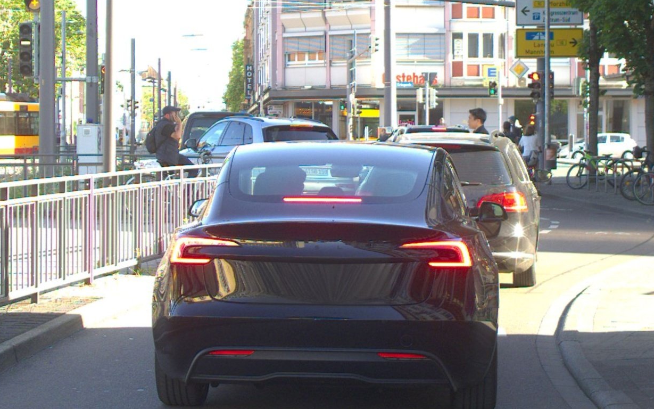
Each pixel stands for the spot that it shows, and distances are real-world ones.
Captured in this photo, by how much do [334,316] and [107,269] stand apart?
6770 millimetres

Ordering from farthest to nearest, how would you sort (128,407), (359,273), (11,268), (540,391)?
(11,268) → (540,391) → (128,407) → (359,273)

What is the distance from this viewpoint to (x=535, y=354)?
1258 cm

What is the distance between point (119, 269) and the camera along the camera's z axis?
15778mm

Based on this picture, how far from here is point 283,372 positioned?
8956 millimetres

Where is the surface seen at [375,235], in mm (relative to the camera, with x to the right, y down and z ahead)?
(237, 151, 8982)

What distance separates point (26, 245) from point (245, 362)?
16.0 feet

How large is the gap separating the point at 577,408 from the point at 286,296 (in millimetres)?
2044

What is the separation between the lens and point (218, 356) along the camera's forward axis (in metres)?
9.09

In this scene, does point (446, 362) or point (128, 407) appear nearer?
point (446, 362)

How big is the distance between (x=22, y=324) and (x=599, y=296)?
587 cm

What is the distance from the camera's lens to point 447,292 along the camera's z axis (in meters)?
9.07

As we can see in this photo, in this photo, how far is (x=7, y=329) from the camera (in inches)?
492

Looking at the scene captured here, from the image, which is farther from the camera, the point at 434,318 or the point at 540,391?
the point at 540,391

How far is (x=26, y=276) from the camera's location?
1357 cm

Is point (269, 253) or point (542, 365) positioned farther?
point (542, 365)

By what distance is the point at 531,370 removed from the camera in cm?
1167

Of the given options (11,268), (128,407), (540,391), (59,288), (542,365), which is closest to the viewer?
(128,407)

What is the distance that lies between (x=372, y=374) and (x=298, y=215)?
2.83ft

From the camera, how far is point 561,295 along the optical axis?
16539 mm

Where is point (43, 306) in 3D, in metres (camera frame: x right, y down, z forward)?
(-2.19, 0.78, 14.05)

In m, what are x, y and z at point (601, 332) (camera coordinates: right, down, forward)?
(2.04, 0.94, 13.65)

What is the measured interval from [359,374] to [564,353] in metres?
3.92
